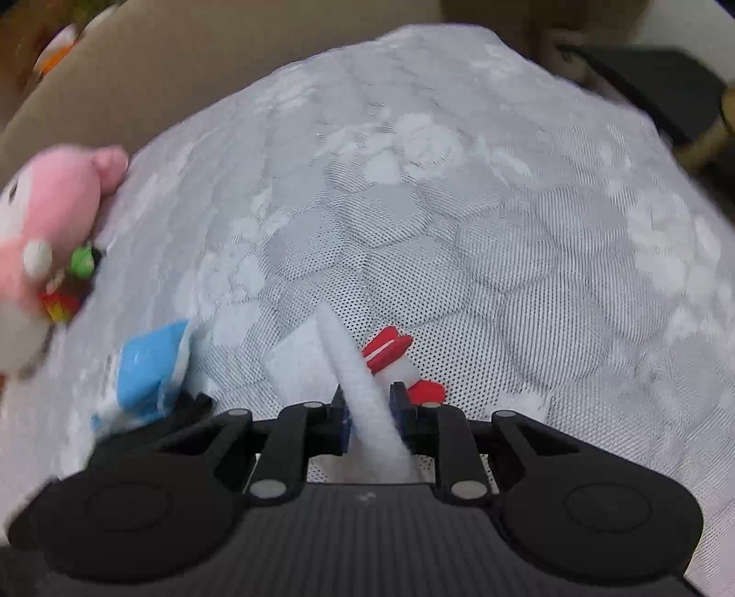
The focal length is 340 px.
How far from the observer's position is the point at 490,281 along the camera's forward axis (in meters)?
0.220

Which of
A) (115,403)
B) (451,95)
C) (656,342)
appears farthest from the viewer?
(451,95)

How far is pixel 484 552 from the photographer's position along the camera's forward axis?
0.040 meters

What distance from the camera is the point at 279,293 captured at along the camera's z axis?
0.263m

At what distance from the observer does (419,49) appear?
0.437 m

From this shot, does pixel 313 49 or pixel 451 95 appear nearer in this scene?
pixel 451 95

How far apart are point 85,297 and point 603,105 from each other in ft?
2.321

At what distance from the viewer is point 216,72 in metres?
0.529

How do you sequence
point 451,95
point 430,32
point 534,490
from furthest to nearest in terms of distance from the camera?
point 430,32 > point 451,95 > point 534,490

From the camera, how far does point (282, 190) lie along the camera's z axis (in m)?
0.327

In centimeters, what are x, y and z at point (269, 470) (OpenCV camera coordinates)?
(-2.0, 3.3, 6.3)

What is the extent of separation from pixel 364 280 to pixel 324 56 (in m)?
0.543

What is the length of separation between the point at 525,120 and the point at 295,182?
248 mm

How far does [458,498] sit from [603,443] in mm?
158

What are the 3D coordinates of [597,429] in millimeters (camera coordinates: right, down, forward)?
(133, 68, 156)

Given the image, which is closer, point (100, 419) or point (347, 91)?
point (100, 419)

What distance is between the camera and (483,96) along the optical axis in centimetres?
32.4

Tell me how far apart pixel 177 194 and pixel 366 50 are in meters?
0.411

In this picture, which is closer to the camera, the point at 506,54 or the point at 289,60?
the point at 506,54

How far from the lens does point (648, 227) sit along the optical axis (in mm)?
196

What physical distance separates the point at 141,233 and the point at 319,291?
31.5 centimetres

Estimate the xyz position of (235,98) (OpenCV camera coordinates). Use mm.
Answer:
(-250, -405, 528)

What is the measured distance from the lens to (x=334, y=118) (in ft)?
1.231
